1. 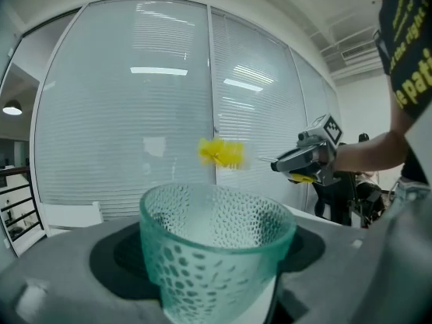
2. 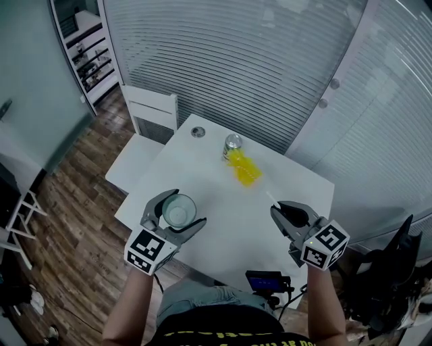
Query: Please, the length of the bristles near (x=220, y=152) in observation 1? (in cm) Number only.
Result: 9.0
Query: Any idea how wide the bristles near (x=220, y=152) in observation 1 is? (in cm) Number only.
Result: 5.7
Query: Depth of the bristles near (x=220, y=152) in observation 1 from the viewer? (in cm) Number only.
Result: 22.8
